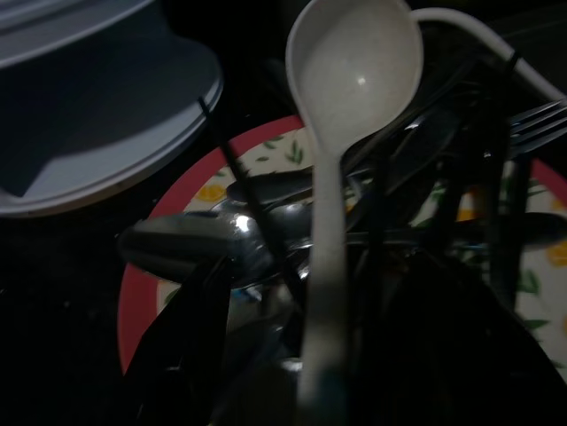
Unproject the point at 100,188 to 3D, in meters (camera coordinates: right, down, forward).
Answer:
(-0.113, -0.014, 0.217)

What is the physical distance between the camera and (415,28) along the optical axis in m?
0.19

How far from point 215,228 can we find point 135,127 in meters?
0.14

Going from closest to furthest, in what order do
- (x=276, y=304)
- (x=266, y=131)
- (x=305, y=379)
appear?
(x=305, y=379) → (x=276, y=304) → (x=266, y=131)

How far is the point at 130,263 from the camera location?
0.545 ft

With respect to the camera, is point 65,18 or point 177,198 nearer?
point 65,18

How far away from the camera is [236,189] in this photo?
19.1cm

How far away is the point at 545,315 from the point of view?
13.6 cm

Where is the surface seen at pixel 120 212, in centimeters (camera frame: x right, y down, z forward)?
(-10.1, 0.0, 21.8)

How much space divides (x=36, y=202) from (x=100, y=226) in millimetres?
42

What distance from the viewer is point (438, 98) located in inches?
7.97

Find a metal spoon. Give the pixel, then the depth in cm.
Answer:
[196, 240], 16.1 cm

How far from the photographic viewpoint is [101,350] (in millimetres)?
161

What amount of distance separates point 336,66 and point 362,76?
16mm

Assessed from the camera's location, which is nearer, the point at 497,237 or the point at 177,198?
the point at 497,237

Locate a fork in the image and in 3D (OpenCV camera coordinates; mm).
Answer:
[532,125], at (126, -44, 184)

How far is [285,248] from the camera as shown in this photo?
0.16 meters

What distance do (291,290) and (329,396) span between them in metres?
0.04

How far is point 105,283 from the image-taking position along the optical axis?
7.28 inches
